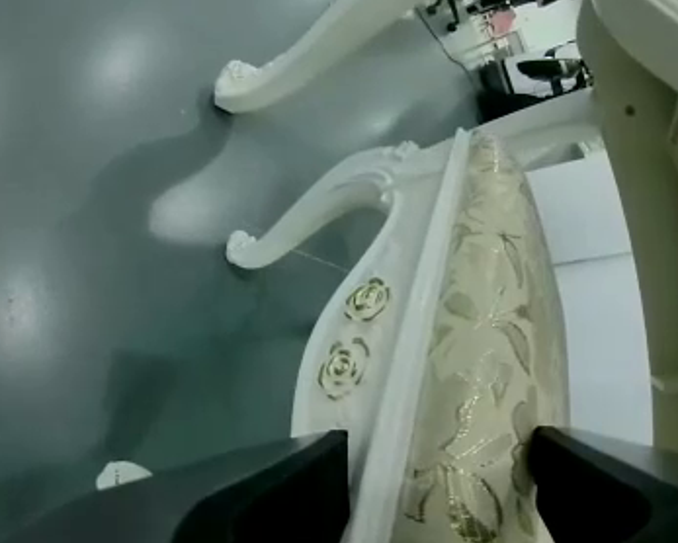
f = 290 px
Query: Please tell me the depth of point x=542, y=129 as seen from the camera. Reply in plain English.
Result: The camera sees point x=542, y=129 at a depth of 40.2 centimeters.
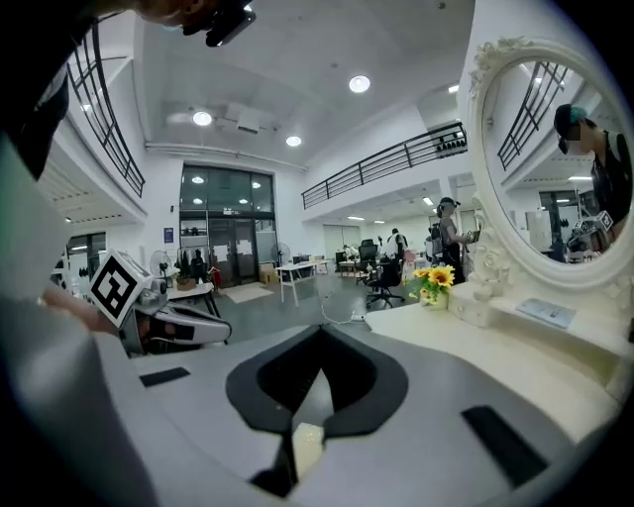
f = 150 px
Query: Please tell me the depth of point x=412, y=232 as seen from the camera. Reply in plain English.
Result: The camera sees point x=412, y=232 at a depth of 487.5 centimeters.
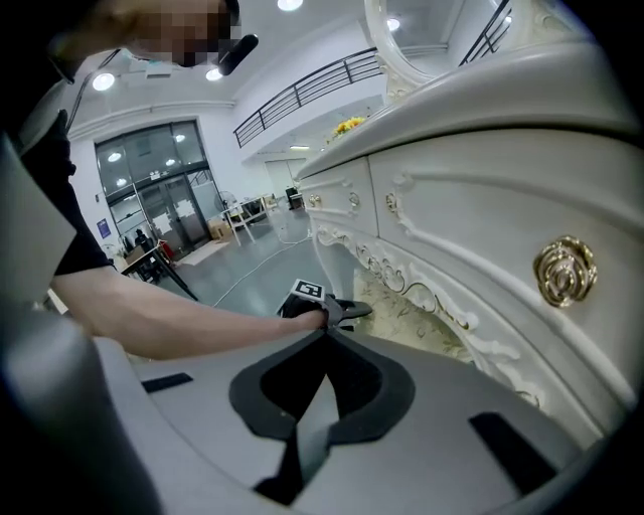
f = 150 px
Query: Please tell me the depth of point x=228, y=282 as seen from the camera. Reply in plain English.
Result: The camera sees point x=228, y=282 at a depth of 162.2 centimeters.
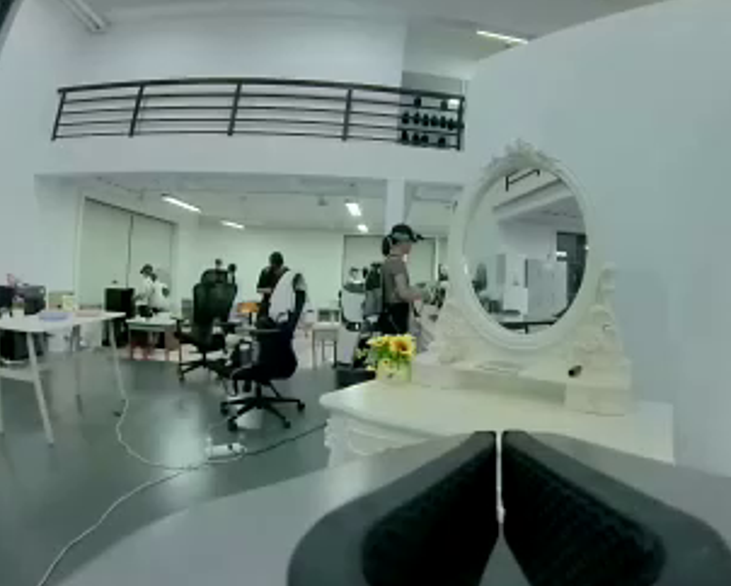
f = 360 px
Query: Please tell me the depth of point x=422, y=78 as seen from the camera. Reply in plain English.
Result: The camera sees point x=422, y=78 at a depth of 502.3 centimeters.
